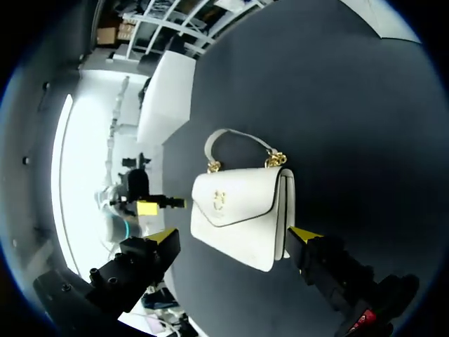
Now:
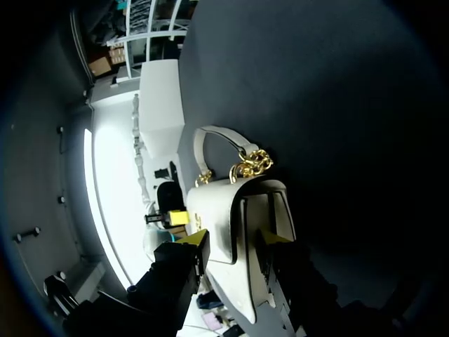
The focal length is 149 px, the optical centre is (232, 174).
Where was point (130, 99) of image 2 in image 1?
[120, 79]
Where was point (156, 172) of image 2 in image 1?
[123, 159]
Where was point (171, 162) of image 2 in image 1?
[141, 154]
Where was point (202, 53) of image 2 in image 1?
[235, 70]
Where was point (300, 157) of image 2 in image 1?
[302, 159]
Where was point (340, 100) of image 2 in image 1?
[328, 138]
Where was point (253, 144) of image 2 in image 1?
[274, 149]
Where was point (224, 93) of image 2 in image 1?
[253, 109]
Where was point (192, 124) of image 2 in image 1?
[198, 122]
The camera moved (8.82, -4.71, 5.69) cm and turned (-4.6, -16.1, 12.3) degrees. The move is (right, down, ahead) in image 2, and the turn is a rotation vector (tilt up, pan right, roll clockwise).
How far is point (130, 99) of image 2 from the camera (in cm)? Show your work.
Same point in image 1: (120, 79)
Lens distortion: too large to triangulate
Depth: about 229.1 cm
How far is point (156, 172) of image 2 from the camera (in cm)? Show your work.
Same point in image 1: (123, 159)
Lens distortion: too large to triangulate
Depth: about 190.4 cm
